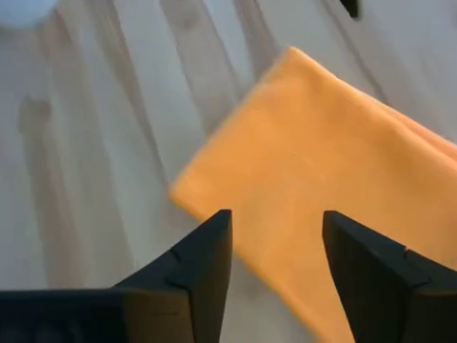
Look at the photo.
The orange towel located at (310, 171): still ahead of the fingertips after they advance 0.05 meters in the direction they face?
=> yes
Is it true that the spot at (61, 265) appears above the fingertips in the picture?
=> no
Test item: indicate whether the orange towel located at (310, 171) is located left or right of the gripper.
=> right
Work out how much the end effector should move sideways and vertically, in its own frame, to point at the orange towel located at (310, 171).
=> right by 0.029 meters, down by 0.026 meters
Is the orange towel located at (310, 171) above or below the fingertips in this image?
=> above
